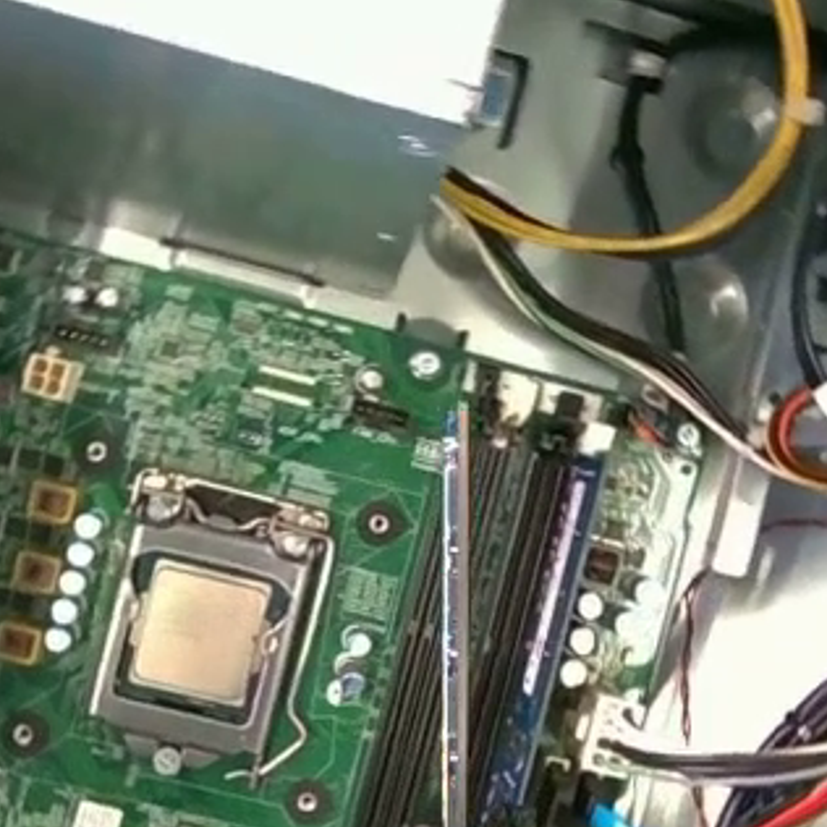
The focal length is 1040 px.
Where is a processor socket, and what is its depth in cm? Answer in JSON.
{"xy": [226, 571], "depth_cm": 26.5}
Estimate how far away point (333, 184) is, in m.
0.18
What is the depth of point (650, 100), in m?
0.29
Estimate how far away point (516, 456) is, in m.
0.27
